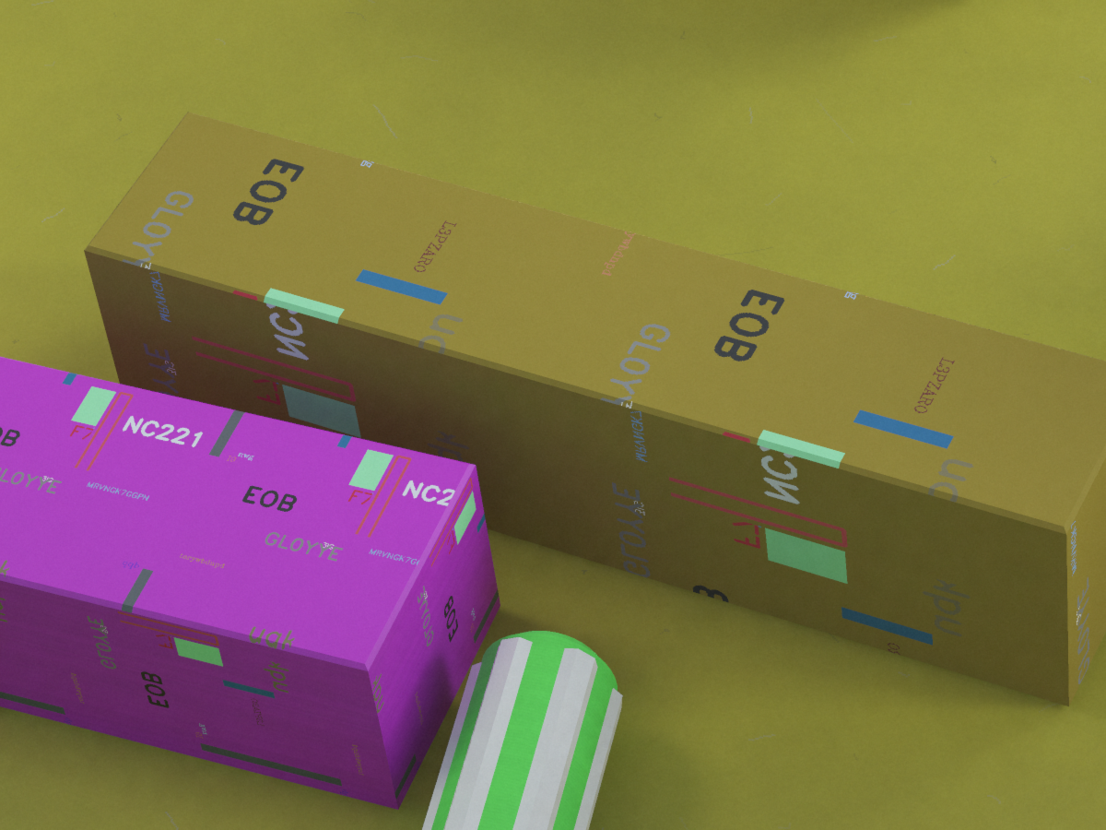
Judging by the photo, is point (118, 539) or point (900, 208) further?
point (900, 208)

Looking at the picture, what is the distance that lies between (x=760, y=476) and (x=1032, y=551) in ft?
0.162

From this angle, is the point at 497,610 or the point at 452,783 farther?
the point at 497,610

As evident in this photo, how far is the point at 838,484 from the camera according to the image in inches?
26.65

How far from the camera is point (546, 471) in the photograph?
71.2 centimetres

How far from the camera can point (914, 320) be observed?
69.4cm

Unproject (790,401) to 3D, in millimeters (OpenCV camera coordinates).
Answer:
(40, -2, 684)

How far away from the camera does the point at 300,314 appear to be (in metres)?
0.712

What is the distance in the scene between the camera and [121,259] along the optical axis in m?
0.725

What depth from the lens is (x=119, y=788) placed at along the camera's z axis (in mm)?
703

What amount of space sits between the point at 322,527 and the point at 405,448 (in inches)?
1.77

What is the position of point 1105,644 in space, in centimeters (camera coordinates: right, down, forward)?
(9.7, 4.0, 70.2)

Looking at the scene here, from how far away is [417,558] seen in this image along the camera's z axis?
2.227 ft

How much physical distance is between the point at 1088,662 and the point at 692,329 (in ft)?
0.295

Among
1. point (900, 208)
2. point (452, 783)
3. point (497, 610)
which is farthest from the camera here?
point (900, 208)

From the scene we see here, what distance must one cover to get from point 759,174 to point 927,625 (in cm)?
12.9

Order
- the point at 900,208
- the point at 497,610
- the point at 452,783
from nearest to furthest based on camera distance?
1. the point at 452,783
2. the point at 497,610
3. the point at 900,208

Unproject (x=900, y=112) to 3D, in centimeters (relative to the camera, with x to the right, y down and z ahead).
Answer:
(6.9, -6.0, 79.7)

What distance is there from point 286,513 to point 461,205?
71mm

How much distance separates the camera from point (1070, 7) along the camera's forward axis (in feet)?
2.666

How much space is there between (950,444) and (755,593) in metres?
0.055

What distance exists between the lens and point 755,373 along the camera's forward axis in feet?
2.261

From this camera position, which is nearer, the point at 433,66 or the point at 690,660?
the point at 690,660
